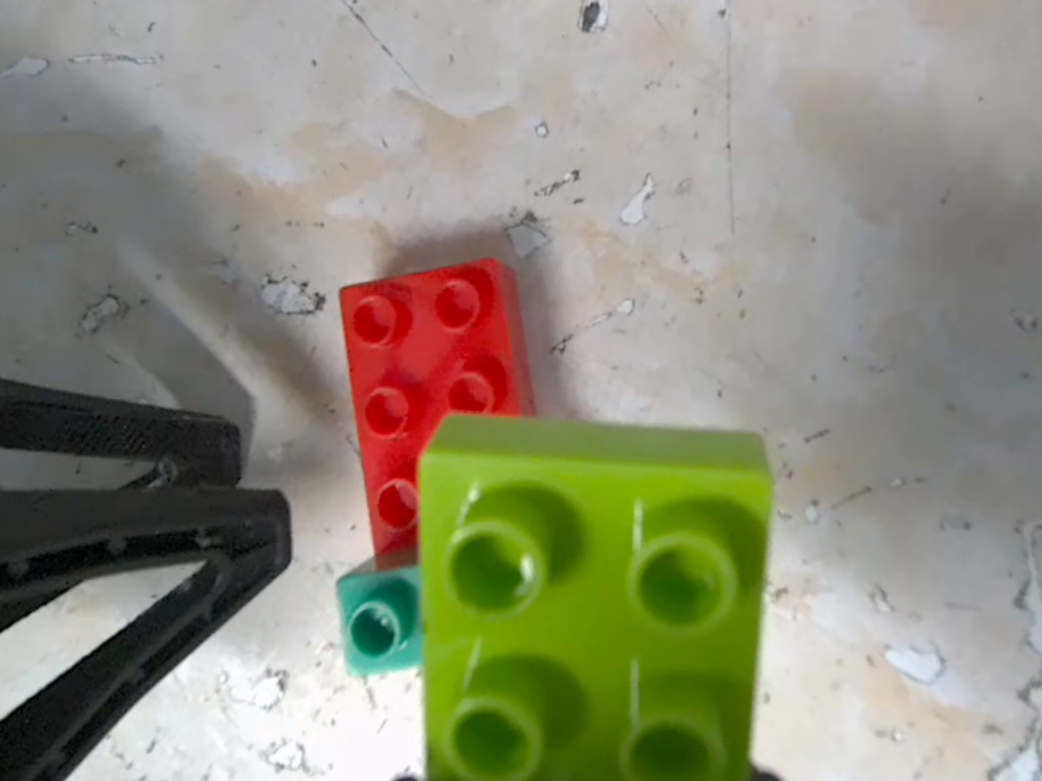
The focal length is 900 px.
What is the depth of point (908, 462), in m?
0.175
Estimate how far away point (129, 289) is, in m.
0.197
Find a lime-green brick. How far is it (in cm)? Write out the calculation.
Pixel: (592, 531)
Edge pixels: (427, 742), (748, 766)
Size in pixels = √((748 − 427)² + (766 − 742)²) = 322 px
True size ≈ 2.9 cm
Distance = focal length × true size ÷ size in pixels = 900 × 2.9 ÷ 322 = 8.1 cm
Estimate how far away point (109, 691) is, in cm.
15.0
